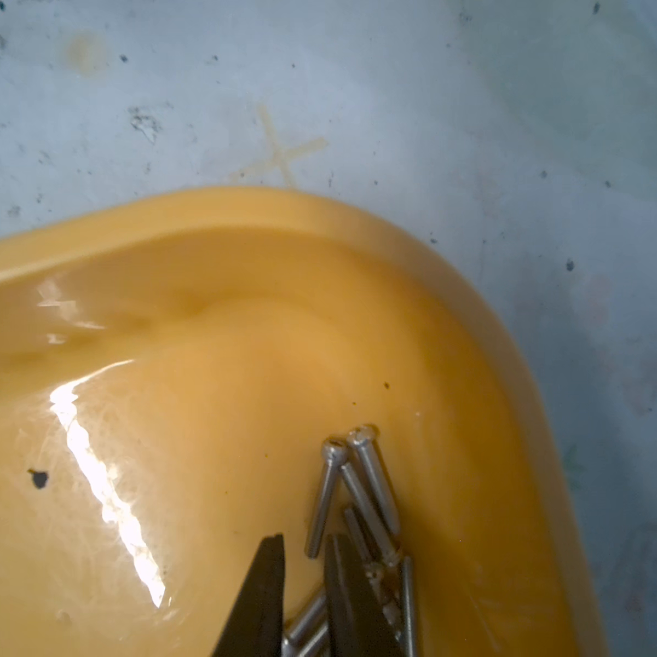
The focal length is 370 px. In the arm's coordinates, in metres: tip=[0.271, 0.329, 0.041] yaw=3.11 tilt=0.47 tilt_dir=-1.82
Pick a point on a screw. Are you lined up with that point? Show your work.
Screw: at (335, 453)
Where the gripper would land: (289, 506)
Offset right in the picture ≈ 0.014 m
Offset up in the picture ≈ 0.016 m
Picture right, in the arm's axes = (cos(yaw), sin(yaw)) = (cos(3.11), sin(3.11)) = (-1.000, 0.032)
Picture up, in the arm's axes = (-sin(yaw), cos(yaw)) = (-0.032, -1.000)
Move = offset right × picture right + offset up × picture up = 0.014 × (-1.000, 0.032) + 0.016 × (-0.032, -1.000) = (-0.015, -0.016) m
Goal = tip + move = (0.271, 0.329) + (-0.015, -0.016) = (0.256, 0.313) m
Distance to move = √((-0.015)² + (-0.016)²) = 0.022 m
Lined up (within 0.02 m)? 0.022 ≥ 0.02, so no
